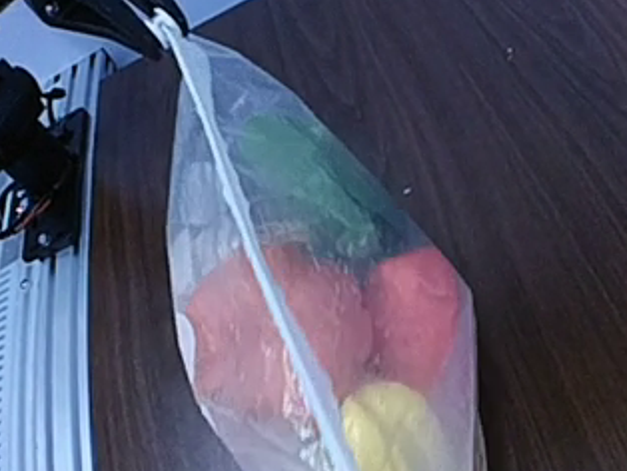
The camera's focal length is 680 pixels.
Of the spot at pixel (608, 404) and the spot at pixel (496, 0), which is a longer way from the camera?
The farther one is the spot at pixel (496, 0).

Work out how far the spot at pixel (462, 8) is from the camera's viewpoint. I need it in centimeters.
It's about 57.5 cm away.

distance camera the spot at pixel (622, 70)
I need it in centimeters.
Approximately 45.9 cm.

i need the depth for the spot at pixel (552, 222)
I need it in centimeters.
Estimated at 41.9 cm.

